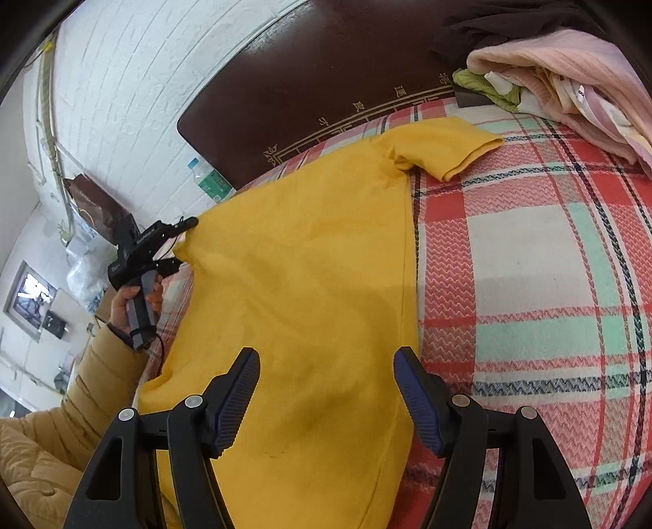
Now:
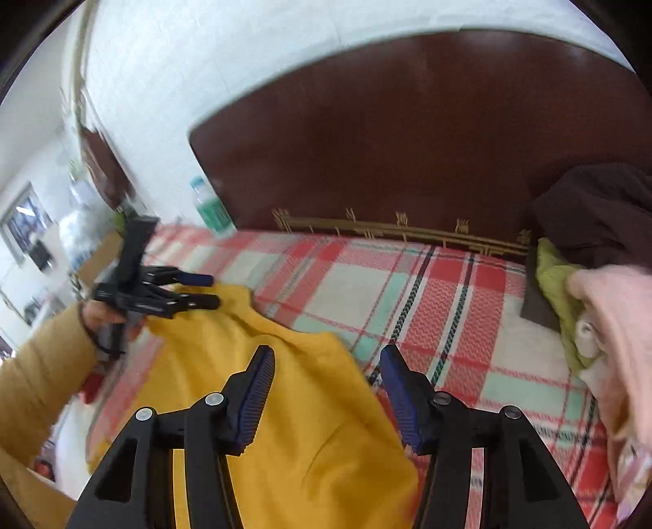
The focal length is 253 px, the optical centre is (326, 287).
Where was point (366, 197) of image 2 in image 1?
[328, 102]
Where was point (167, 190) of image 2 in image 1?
[165, 193]
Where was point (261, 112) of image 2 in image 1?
[235, 79]
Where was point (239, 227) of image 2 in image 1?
[239, 185]
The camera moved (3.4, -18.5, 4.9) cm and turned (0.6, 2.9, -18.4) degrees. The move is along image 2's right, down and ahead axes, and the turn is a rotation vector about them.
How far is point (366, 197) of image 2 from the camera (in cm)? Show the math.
Same point in image 1: (328, 102)
Lens distortion: too large to triangulate
Depth by eye ≈ 30.9 cm
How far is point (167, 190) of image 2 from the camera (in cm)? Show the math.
Same point in image 1: (165, 193)
Lens distortion: too large to triangulate
Depth by eye ≈ 65.1 cm
